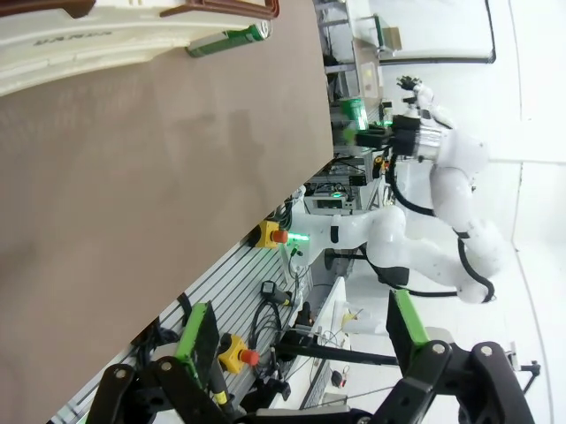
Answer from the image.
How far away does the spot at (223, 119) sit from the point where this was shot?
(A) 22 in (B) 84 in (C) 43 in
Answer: (A) 22 in
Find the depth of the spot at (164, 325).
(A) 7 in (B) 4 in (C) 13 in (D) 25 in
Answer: (D) 25 in
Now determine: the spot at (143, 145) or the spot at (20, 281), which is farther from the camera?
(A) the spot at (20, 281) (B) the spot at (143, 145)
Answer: (B) the spot at (143, 145)
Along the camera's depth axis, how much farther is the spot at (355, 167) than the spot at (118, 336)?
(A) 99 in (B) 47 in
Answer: (A) 99 in
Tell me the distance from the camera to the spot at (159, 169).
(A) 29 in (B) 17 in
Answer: (B) 17 in
